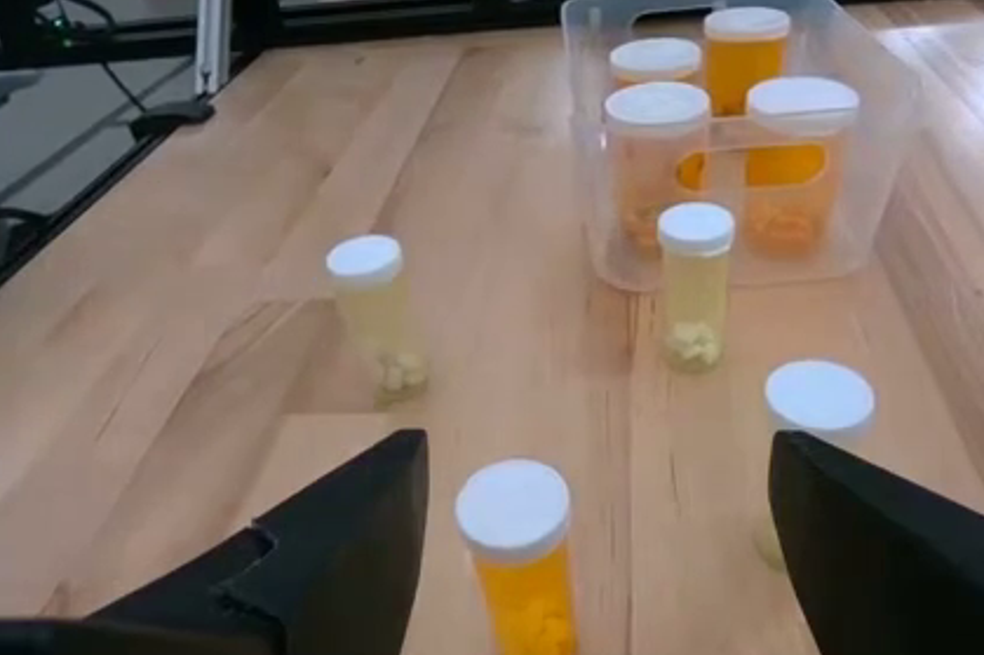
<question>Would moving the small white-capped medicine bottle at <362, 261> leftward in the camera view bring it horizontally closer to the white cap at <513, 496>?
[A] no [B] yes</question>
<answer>A</answer>
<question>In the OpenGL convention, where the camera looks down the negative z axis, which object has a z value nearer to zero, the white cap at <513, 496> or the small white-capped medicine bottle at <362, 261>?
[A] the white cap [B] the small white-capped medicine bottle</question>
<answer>A</answer>
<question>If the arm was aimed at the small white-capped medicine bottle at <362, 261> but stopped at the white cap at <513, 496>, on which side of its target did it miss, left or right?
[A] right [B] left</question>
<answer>A</answer>
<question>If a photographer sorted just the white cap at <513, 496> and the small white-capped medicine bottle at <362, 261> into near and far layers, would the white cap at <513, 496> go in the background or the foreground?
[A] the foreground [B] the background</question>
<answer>A</answer>
